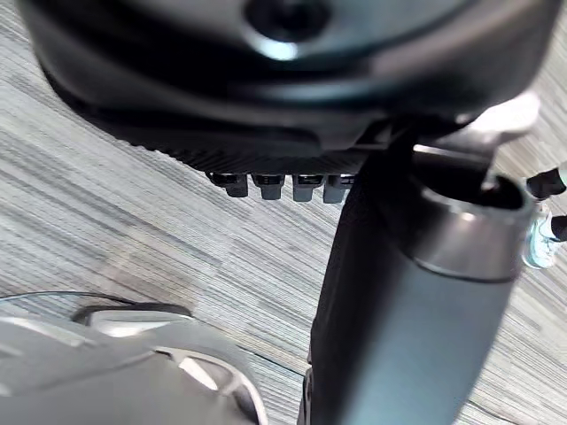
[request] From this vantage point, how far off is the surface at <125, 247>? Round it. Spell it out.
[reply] twenty inches
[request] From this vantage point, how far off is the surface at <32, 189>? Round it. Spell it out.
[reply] eighteen inches
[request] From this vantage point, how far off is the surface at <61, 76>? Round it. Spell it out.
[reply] two inches
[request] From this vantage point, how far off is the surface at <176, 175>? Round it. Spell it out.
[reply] twenty-two inches
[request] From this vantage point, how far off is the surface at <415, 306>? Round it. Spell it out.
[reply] two inches
